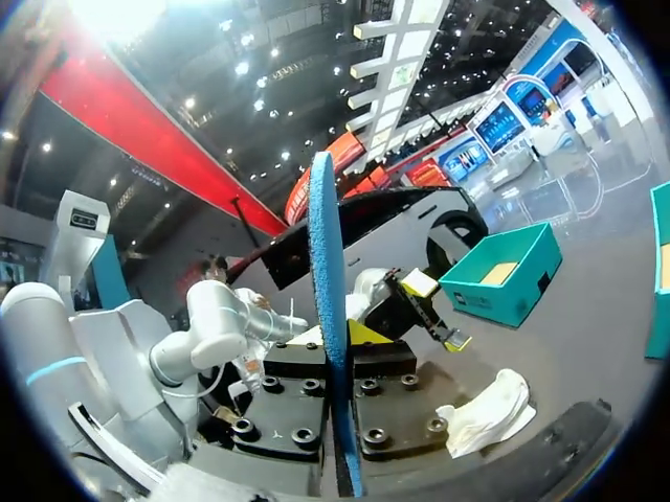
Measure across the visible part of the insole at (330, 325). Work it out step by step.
Actual span: about 1.1 cm
Opposite edges: (320, 326), (348, 324)
Apparent span = sqrt((348 - 320)^2 + (326 - 324)^2) = 28 px
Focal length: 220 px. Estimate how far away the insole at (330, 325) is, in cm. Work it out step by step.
Depth = focal length * actual span / apparent span = 220 * 1.1 / 28 = 8.6 cm
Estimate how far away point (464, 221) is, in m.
2.79
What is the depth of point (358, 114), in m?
6.89
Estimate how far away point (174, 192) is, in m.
4.91
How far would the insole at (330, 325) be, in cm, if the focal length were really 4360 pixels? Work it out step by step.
Depth = focal length * actual span / apparent span = 4360 * 1.1 / 28 = 171.3 cm
